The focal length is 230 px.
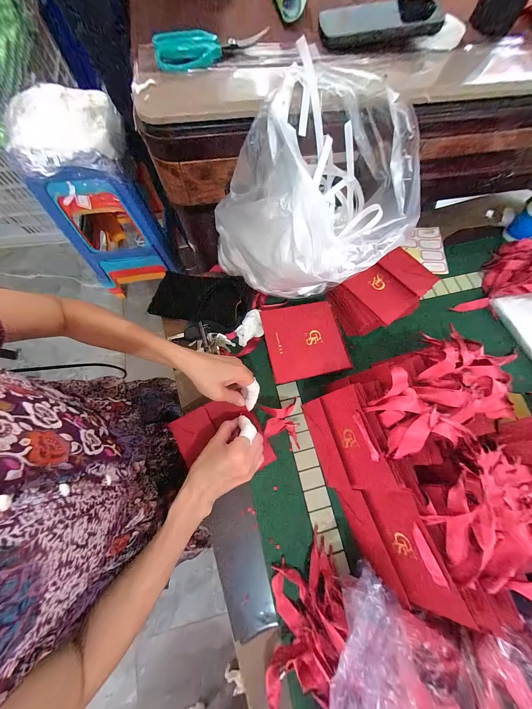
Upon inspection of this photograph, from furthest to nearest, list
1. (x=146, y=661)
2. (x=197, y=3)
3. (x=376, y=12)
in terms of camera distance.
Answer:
(x=146, y=661) > (x=197, y=3) > (x=376, y=12)

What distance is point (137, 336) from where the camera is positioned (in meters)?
0.337

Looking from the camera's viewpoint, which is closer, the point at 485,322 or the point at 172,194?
the point at 172,194

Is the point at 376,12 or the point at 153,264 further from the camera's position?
the point at 153,264

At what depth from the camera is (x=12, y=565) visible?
176 mm

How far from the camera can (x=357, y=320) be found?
1.425 ft

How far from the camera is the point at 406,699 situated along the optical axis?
0.779ft

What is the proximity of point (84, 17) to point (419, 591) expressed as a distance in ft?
5.045

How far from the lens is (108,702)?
24.48 inches

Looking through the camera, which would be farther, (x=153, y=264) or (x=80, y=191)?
(x=153, y=264)

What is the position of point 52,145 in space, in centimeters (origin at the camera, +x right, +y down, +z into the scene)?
(-52.6, -51.4, 56.1)

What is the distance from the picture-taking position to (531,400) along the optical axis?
43.9cm

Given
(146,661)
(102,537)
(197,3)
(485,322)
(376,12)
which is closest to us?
(102,537)

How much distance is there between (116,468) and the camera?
0.979 ft

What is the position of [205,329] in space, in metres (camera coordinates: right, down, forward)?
(-0.122, -0.050, 0.458)

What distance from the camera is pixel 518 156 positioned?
0.400m

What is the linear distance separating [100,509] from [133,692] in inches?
34.50

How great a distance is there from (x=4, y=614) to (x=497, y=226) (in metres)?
0.991

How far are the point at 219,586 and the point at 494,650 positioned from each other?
2.480ft

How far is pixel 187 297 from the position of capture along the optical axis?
472 millimetres

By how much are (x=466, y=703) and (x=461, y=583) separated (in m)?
0.108

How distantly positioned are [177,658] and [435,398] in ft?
3.383

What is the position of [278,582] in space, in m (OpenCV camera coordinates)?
(0.019, 0.341, 0.340)
